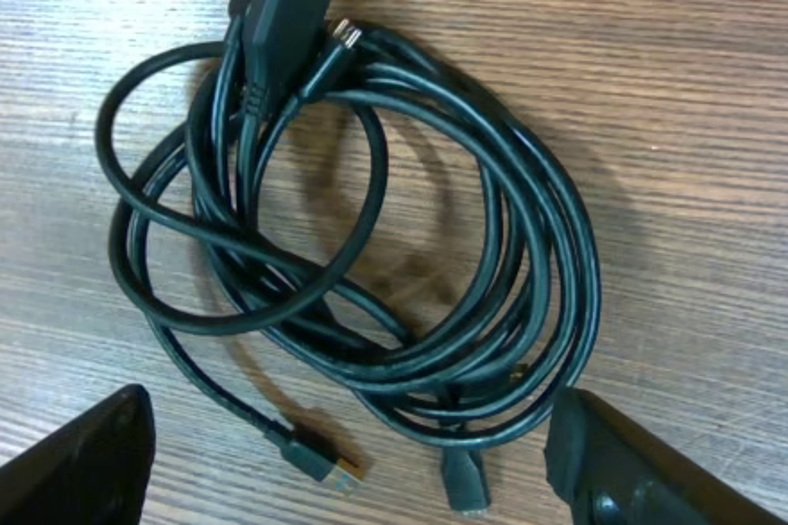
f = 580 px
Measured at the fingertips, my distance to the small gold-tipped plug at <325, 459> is 137 millimeters.
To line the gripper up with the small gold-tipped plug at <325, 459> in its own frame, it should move 13 millimeters left and 106 millimeters down.
